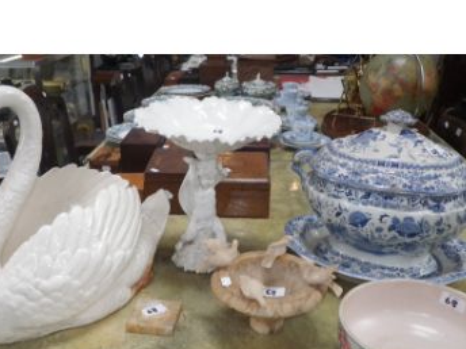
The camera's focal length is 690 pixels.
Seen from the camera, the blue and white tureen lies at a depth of 43 inches.
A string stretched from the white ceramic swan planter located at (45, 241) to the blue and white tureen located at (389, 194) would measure 21 inches.
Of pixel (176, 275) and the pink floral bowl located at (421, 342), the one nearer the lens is the pink floral bowl located at (421, 342).
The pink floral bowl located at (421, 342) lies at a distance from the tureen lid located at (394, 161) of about 12 inches.
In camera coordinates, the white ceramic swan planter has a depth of 40 inches.
